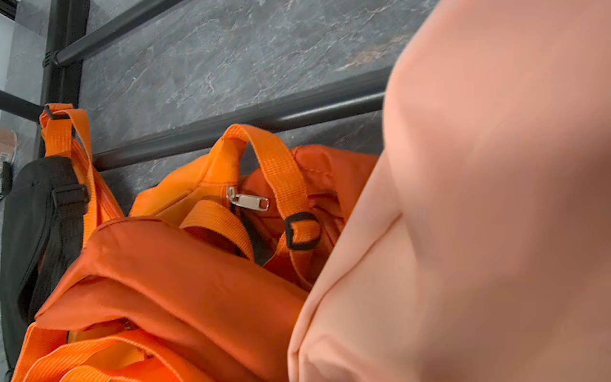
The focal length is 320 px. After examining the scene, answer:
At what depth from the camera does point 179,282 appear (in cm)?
15.8

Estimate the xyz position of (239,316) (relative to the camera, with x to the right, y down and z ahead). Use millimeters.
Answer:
(-34, 59, 154)

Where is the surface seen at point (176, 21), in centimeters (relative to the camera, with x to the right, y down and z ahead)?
(-14.9, -17.8, 36.0)

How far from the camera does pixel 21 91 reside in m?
0.520

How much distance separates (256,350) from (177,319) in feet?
0.156

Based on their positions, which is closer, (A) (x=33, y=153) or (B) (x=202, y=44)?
(B) (x=202, y=44)

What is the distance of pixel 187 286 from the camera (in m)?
0.157

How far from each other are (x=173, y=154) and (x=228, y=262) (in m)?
0.163

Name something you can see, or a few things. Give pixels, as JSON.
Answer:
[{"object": "peach backpack", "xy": [522, 182]}]

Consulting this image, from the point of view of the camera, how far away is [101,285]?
0.587 feet

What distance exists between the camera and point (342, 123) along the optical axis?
0.825 ft

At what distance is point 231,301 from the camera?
0.514 feet

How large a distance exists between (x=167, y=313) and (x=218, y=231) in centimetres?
6.0

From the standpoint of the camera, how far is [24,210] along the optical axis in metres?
0.321

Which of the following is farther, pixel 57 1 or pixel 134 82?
pixel 57 1

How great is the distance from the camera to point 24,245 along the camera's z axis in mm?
318

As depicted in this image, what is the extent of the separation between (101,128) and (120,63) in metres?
0.083

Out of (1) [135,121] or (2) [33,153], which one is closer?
(1) [135,121]
